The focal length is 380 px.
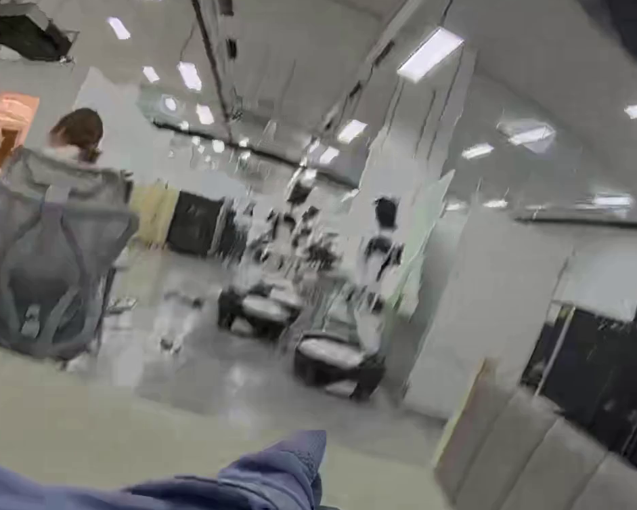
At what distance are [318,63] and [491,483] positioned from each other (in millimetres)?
7515

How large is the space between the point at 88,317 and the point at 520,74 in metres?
6.896

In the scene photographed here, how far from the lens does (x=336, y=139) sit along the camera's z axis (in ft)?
25.453

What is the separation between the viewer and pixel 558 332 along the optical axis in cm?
387.2

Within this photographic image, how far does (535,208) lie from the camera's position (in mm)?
7187

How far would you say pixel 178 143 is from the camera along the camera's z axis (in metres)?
7.422

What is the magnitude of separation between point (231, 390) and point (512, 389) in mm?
1808

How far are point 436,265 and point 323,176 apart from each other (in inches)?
191.47

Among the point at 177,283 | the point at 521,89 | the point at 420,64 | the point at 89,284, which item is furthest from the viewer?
the point at 521,89

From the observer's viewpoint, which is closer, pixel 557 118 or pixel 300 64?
pixel 557 118

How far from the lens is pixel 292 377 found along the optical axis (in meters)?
2.836

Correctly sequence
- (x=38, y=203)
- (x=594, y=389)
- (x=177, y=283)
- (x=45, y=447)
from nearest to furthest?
(x=45, y=447) < (x=38, y=203) < (x=594, y=389) < (x=177, y=283)

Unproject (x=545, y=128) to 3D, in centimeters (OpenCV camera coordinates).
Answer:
(432.1, -265.8, 654.7)

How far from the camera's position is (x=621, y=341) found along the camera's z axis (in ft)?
9.621

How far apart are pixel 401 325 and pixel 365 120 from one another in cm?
444.1

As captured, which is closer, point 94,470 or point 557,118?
point 94,470

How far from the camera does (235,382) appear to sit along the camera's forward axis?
93.76 inches

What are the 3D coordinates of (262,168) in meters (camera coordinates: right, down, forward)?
(-1.109, -1.775, 7.705)

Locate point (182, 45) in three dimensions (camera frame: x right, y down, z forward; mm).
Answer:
(-2400, -4003, 6327)

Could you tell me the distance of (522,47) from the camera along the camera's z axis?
191.88 inches

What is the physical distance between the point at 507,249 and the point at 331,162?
5334 mm

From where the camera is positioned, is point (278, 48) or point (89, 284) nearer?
point (89, 284)

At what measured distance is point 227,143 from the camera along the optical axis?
7.608 metres
